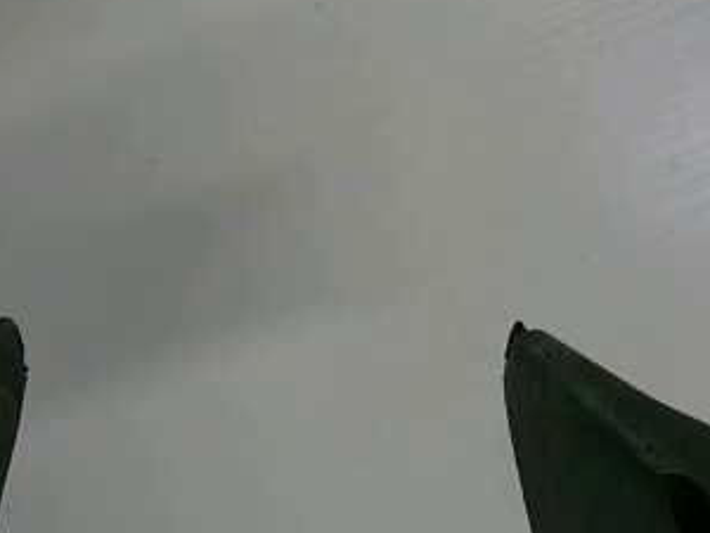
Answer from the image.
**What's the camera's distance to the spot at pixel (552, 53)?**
260 millimeters

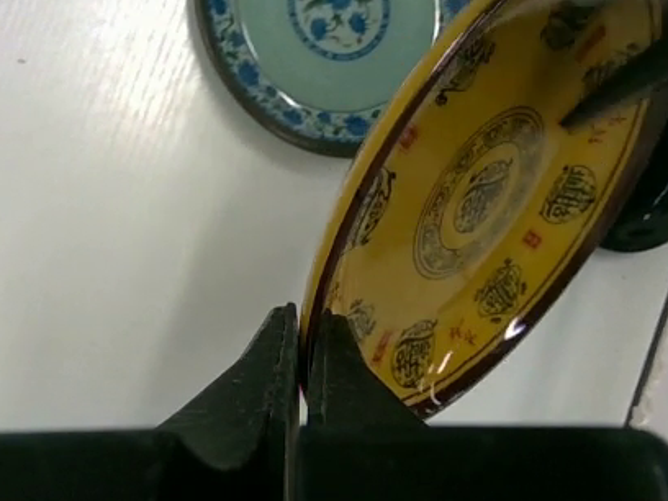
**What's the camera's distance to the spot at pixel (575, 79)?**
169 millimeters

